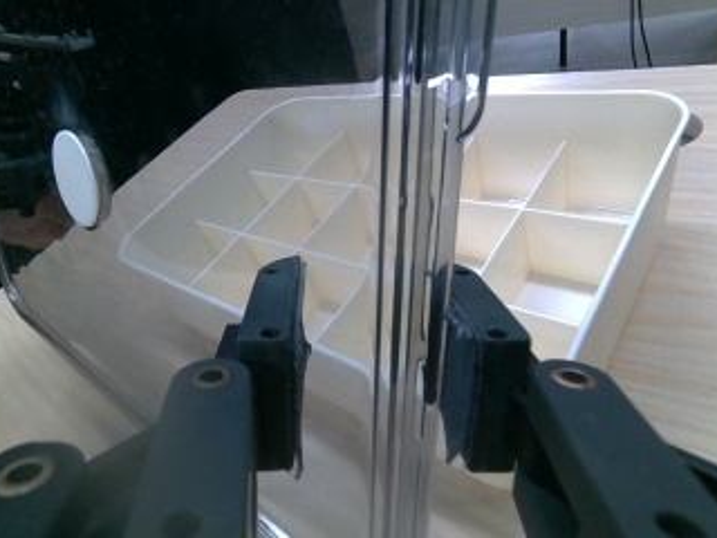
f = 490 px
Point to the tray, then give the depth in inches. column 561, row 146, 11 inches
